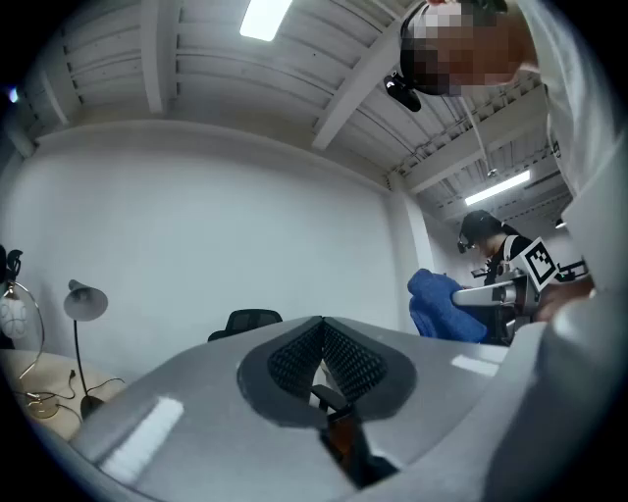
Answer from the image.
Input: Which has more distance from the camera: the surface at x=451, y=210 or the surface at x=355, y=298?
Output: The surface at x=451, y=210.
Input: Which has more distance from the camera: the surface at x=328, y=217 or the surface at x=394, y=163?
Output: The surface at x=394, y=163.
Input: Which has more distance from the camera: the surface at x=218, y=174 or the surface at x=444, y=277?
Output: The surface at x=218, y=174.
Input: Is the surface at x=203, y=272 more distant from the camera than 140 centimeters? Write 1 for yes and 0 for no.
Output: 0
